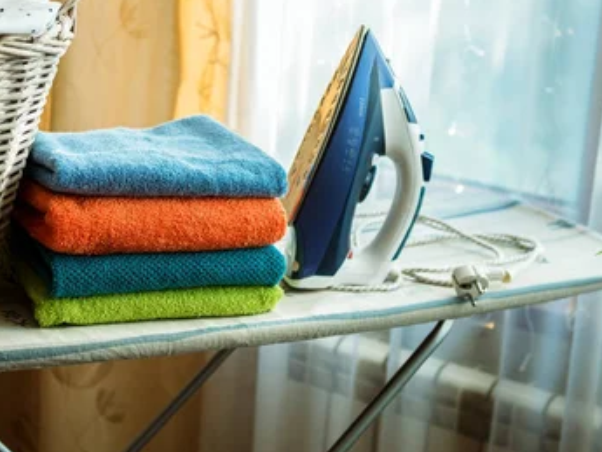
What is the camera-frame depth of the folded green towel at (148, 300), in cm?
83.7
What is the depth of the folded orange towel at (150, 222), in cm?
82.2
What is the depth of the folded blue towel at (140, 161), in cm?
84.3
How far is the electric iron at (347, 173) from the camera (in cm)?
93.6
